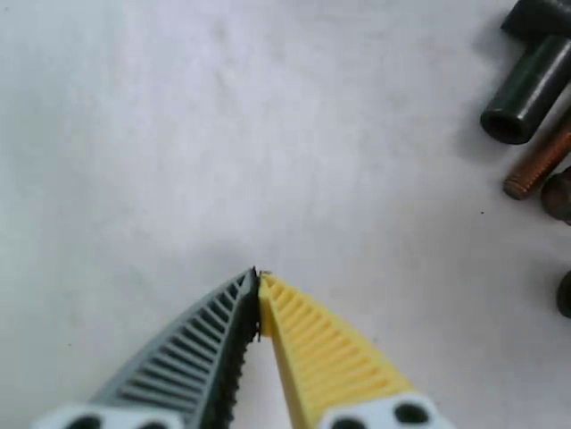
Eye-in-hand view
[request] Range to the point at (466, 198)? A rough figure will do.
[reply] 145 mm.
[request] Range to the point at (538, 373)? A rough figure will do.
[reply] 133 mm.
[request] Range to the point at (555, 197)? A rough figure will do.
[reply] 135 mm.
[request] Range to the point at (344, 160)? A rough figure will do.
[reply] 151 mm.
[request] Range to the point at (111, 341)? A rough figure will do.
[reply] 145 mm.
